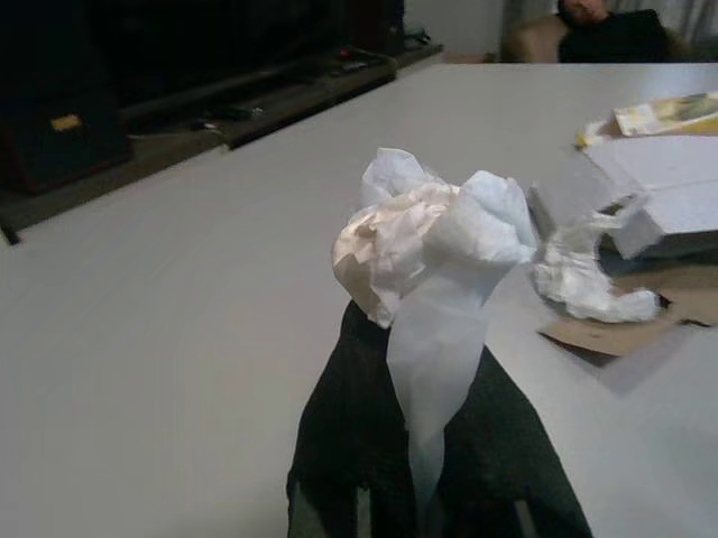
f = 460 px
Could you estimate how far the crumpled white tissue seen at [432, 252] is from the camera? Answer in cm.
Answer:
6.7
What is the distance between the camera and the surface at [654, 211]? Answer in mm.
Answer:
281
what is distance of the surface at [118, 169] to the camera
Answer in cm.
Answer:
93.4
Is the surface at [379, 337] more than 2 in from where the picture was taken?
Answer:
yes
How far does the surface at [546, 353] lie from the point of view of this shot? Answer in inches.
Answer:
10.0
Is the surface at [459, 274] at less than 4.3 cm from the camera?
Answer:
no
